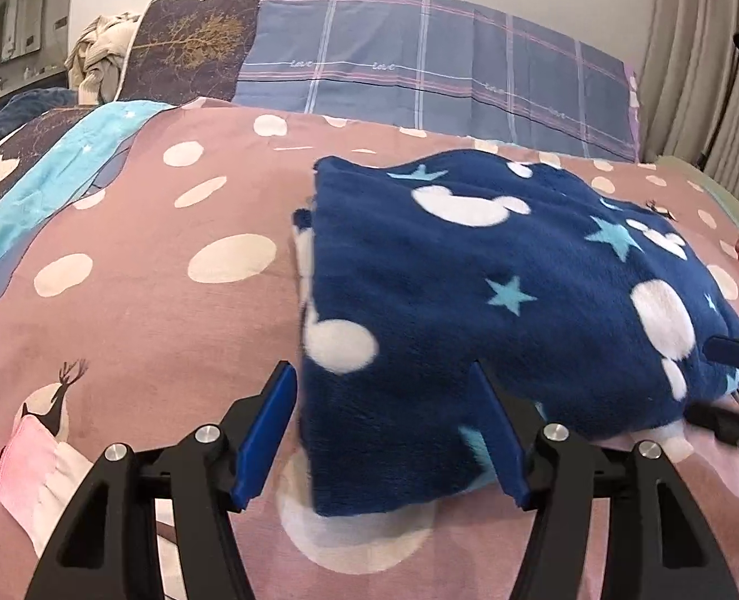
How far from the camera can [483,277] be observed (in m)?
0.169

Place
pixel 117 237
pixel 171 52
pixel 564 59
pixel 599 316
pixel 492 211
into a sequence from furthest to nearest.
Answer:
pixel 564 59 → pixel 171 52 → pixel 117 237 → pixel 492 211 → pixel 599 316

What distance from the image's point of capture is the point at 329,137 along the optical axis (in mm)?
632

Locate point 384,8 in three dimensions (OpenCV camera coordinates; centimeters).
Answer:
(3.7, -93.0, 80.0)

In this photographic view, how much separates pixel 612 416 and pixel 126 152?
2.140ft

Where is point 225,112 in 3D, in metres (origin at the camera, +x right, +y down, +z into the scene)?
(-0.288, -0.361, 0.555)

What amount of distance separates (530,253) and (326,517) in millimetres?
174

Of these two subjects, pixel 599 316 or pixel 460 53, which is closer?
pixel 599 316

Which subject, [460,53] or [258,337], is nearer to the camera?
[258,337]

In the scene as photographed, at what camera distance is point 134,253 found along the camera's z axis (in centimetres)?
24.9

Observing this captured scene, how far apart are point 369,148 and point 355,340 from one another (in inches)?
24.14

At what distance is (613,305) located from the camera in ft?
0.525

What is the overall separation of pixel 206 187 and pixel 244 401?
34.8 centimetres

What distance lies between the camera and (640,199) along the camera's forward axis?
607mm

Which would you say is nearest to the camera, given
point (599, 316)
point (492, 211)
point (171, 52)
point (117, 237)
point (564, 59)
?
point (599, 316)

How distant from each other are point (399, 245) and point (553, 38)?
1.316 meters

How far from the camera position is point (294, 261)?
0.792 ft

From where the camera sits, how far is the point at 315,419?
121 mm

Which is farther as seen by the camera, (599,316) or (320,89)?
(320,89)

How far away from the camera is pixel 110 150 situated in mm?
400

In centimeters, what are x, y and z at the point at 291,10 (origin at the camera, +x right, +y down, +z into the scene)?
(-26.5, -92.5, 78.6)

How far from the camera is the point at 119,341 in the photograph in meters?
0.175

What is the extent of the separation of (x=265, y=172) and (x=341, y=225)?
247 millimetres
